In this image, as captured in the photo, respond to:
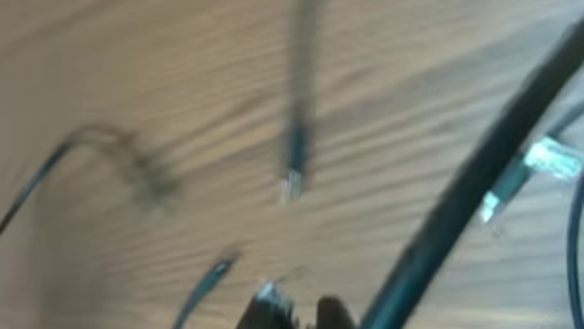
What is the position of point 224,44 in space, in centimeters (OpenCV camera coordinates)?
(-3.8, -6.9, 35.2)

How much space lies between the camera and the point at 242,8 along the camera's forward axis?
13.41 inches

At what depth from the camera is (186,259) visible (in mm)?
391

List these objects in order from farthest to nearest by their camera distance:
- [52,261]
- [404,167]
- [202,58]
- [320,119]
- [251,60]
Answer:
[52,261]
[202,58]
[251,60]
[320,119]
[404,167]

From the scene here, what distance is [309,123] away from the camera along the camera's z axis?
12.75 inches

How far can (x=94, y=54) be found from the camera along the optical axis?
1.389 ft

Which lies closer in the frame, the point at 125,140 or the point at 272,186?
the point at 272,186

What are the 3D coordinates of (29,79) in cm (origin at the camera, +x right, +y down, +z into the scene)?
(-19.9, -6.5, 47.3)

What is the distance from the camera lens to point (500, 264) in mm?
273

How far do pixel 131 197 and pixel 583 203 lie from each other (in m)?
0.279

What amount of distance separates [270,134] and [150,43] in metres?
0.110

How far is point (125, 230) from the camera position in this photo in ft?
1.392

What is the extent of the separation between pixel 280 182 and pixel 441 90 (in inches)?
4.15

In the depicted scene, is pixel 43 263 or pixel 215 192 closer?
pixel 215 192

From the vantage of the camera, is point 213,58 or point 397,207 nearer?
point 397,207

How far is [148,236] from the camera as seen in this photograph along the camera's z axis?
0.411m

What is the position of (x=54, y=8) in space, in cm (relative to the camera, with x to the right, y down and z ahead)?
(-17.2, -11.3, 44.5)

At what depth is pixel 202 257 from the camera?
38.4cm

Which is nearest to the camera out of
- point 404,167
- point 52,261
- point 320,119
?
point 404,167

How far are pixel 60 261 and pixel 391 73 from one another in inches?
12.09

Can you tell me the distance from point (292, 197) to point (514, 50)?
0.140 meters

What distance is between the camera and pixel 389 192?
30.1 cm

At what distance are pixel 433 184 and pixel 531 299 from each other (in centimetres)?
6.3
